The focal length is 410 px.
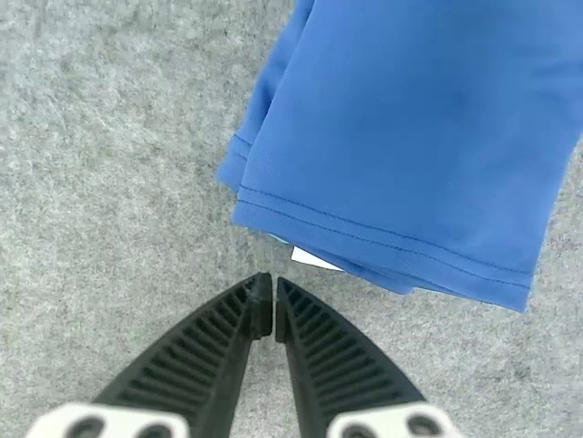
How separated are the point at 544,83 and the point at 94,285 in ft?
0.908

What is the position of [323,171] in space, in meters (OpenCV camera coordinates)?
(0.011, -0.023, 0.195)

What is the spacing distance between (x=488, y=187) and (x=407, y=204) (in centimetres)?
4.1

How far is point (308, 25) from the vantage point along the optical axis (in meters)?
0.190

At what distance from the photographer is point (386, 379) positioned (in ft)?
0.292

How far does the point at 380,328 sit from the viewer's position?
0.289 m

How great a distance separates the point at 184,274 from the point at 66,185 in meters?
0.088

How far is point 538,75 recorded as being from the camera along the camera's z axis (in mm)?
200

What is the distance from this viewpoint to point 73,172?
9.74 inches

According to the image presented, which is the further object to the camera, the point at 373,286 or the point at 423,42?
the point at 373,286

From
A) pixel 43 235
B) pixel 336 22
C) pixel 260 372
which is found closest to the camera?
pixel 336 22

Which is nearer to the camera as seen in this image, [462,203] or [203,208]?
[462,203]

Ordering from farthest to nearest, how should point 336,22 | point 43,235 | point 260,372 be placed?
1. point 260,372
2. point 43,235
3. point 336,22

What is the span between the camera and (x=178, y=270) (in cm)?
26.4

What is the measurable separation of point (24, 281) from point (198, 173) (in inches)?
4.96

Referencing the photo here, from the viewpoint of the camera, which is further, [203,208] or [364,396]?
[203,208]

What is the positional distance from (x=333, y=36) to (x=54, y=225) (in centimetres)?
19.7

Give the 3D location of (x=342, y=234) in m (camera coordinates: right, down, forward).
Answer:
(0.020, 0.007, 0.198)

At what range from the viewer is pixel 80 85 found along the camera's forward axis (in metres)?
0.240

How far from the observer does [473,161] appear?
20.1cm

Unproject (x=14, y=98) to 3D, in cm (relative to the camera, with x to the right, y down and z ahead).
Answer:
(-16.5, -7.0, 23.6)

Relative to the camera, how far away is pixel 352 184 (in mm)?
196

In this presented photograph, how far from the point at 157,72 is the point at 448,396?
0.298 m
